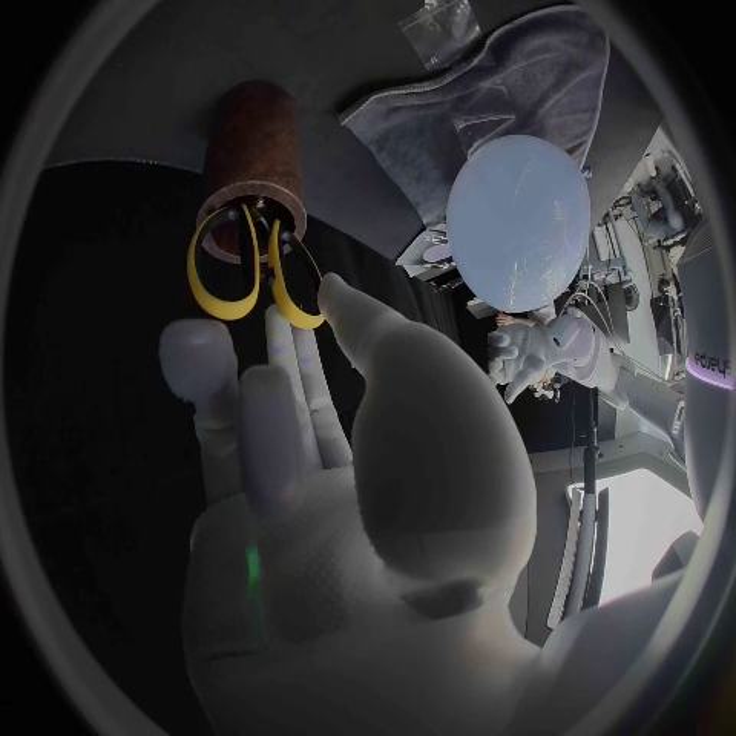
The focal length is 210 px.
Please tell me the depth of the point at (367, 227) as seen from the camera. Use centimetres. about 35.3 cm
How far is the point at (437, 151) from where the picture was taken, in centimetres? about 20.5 cm
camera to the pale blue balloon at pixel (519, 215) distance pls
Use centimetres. about 14.4 cm
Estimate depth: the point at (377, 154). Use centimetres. about 20.6 cm
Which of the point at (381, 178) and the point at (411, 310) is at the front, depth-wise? the point at (381, 178)
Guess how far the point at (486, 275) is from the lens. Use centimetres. about 20.4 cm
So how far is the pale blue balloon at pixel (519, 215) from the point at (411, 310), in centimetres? about 125.6 cm
